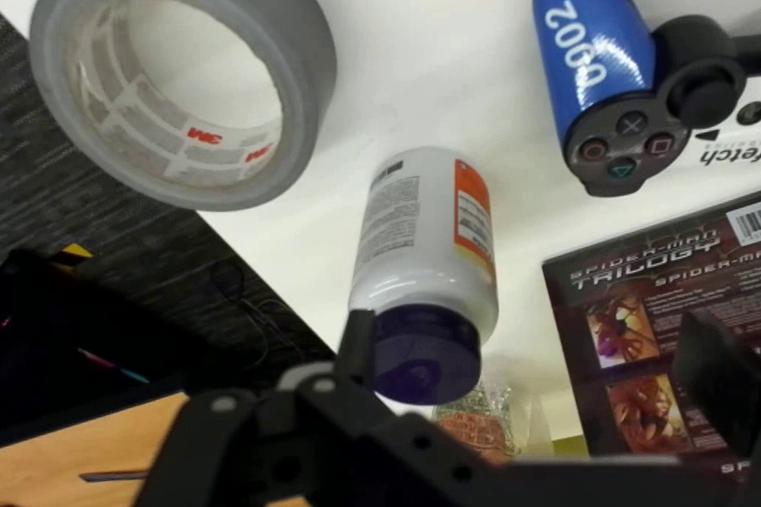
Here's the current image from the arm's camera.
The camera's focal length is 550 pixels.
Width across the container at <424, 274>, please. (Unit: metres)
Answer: 0.057 m
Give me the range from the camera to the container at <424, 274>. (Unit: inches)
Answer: 8.1 in
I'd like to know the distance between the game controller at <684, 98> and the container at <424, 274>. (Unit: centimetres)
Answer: 11.1 cm
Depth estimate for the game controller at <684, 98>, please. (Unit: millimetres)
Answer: 193 mm
